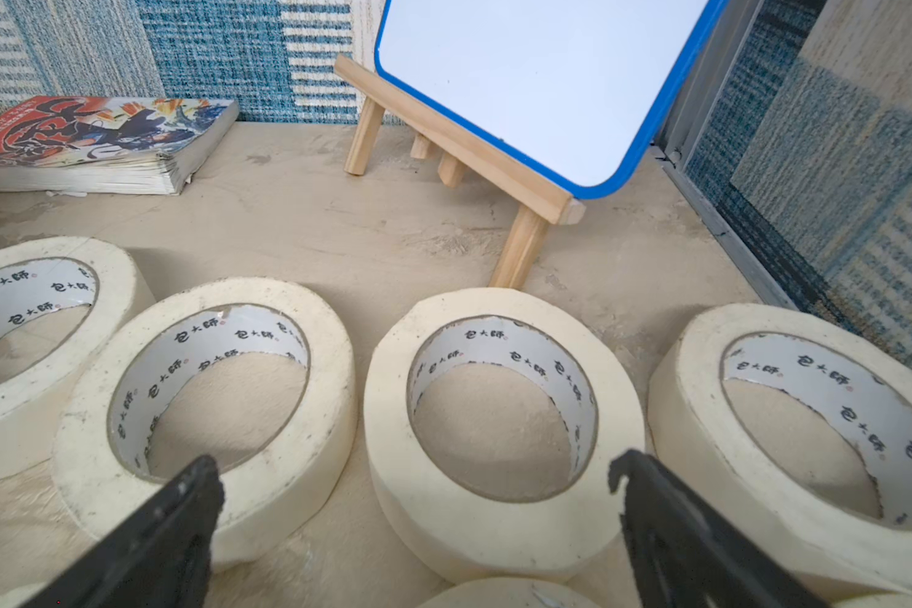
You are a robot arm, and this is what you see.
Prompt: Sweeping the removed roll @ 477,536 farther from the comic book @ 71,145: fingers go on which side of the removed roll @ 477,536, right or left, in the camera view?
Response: left

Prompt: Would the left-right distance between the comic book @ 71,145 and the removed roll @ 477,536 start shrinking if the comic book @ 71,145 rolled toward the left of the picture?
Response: no

